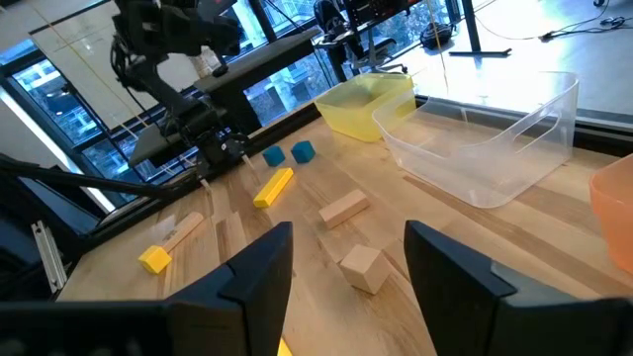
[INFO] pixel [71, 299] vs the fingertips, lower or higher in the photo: Lower.
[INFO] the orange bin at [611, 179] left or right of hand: Right.
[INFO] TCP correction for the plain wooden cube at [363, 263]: Right 2.7 centimeters / down 12.0 centimeters.
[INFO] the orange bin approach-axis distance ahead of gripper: 10.2 centimeters.
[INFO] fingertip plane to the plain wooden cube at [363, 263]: 15.1 centimeters.
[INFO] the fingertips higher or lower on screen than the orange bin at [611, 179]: Lower.
